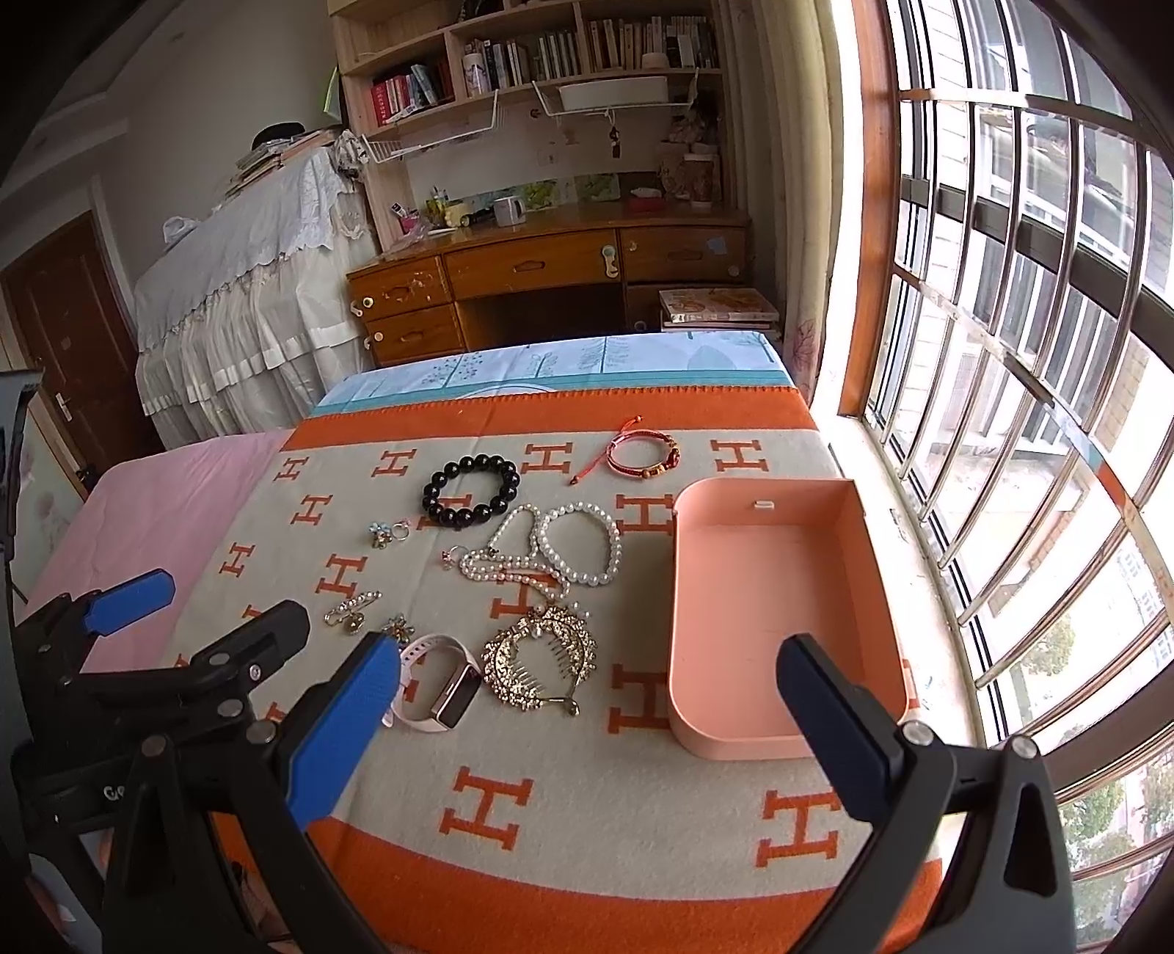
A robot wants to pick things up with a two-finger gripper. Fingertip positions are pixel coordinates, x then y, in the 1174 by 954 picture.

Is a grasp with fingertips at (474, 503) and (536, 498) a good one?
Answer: Yes

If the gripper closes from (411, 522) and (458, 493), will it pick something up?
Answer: Yes

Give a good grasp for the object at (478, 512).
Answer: [[416, 517], [453, 500]]

